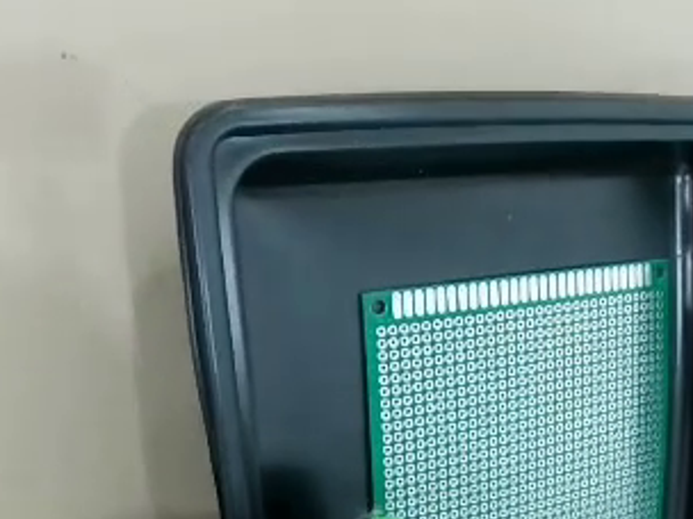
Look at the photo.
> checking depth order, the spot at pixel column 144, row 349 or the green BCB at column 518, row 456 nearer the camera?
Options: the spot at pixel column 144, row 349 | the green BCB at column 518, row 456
the spot at pixel column 144, row 349
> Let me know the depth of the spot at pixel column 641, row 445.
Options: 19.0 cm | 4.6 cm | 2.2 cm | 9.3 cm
19.0 cm
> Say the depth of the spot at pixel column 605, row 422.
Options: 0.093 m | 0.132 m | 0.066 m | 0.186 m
0.186 m
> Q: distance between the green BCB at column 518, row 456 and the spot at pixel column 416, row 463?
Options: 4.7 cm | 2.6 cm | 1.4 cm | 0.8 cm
2.6 cm
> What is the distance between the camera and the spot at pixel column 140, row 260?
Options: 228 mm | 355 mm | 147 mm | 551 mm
147 mm
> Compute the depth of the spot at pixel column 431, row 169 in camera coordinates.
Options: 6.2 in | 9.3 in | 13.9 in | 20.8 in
6.2 in
